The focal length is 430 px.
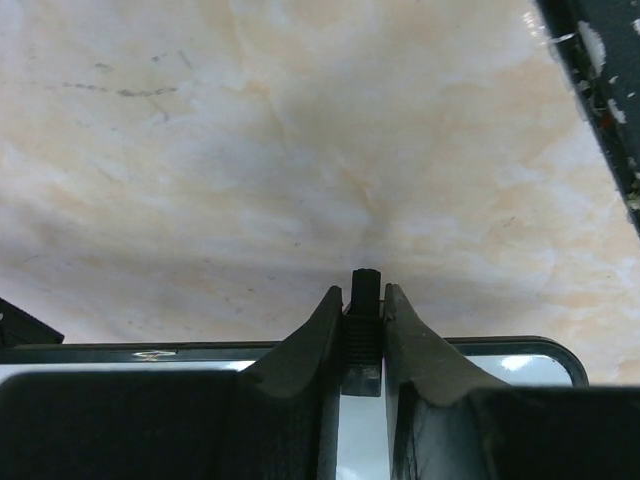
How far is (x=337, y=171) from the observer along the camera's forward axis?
0.423 ft

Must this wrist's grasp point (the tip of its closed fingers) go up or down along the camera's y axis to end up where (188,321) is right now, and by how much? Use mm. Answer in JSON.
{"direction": "down", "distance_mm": 27}

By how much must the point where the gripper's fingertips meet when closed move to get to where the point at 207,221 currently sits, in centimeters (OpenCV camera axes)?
(-5.7, -2.6, 1.7)

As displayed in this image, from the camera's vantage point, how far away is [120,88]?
12.0cm

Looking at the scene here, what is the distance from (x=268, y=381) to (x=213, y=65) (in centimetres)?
7.7

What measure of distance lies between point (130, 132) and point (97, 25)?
0.034 m

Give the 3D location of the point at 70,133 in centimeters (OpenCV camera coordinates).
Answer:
(-7.6, -3.3, 14.0)

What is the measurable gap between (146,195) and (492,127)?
0.119m

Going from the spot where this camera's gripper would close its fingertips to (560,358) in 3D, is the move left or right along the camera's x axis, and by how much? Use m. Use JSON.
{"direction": "right", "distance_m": 0.066}

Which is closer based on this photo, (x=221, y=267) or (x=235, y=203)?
(x=235, y=203)

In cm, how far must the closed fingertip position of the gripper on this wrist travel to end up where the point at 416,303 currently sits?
4.6

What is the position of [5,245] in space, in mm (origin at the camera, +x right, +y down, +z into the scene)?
(-146, 3, 216)

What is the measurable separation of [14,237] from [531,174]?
217mm

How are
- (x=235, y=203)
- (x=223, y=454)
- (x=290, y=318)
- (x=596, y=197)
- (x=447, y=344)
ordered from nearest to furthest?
(x=223, y=454)
(x=447, y=344)
(x=596, y=197)
(x=235, y=203)
(x=290, y=318)

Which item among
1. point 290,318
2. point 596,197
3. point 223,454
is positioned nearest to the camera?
point 223,454

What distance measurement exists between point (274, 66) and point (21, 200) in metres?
0.132

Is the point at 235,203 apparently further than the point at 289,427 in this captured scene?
Yes

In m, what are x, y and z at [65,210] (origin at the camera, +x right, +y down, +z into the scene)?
(-0.099, -0.012, 0.179)

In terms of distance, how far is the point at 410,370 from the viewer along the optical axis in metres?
0.076

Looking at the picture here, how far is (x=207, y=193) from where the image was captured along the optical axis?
5.96 inches

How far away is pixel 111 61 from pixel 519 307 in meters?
0.164

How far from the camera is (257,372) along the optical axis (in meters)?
0.078

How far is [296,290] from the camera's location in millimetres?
197

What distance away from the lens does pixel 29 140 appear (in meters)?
0.147

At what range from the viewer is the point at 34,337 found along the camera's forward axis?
0.190m

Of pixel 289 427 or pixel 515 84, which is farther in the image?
pixel 515 84

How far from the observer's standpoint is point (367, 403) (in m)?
0.146
